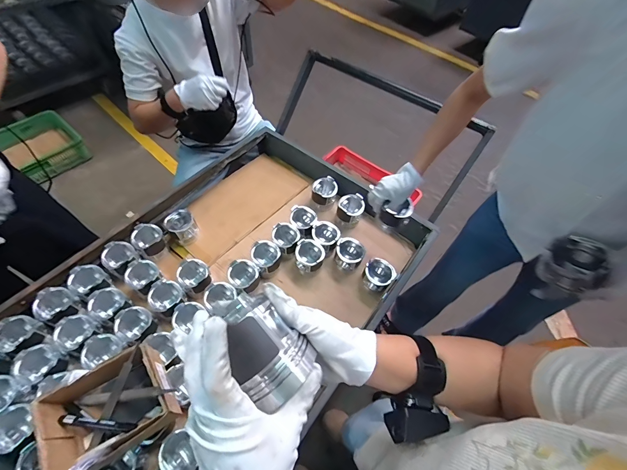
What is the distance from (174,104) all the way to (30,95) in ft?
6.39

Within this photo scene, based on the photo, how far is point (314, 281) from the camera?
896 mm

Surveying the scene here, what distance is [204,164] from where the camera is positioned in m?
1.22

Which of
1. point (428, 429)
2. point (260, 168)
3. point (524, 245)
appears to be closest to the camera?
point (428, 429)

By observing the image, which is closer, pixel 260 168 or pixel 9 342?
pixel 9 342

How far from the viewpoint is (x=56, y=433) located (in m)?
0.54

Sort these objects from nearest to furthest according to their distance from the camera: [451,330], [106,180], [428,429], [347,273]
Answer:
[428,429]
[347,273]
[451,330]
[106,180]

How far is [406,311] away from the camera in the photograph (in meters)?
1.47

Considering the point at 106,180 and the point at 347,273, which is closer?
the point at 347,273

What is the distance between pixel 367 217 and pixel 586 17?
73.8 centimetres

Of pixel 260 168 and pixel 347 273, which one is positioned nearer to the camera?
pixel 347 273

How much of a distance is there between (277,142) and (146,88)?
44.9 cm

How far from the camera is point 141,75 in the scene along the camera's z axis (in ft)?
3.05

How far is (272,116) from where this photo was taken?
221.2 cm

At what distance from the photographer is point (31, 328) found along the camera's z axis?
724 mm

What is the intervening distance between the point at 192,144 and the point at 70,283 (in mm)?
668

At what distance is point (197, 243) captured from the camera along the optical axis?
96.2cm

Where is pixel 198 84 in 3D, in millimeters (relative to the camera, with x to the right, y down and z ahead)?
(-322, -424, 849)

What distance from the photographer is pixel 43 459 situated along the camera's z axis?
0.50m

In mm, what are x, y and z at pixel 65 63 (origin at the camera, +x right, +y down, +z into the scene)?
(-1713, -1182, 2089)

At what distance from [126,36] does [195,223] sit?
1.867 feet

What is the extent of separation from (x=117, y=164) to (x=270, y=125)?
4.048 feet

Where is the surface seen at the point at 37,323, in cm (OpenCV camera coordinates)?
(-67.0, 21.4, 73.3)
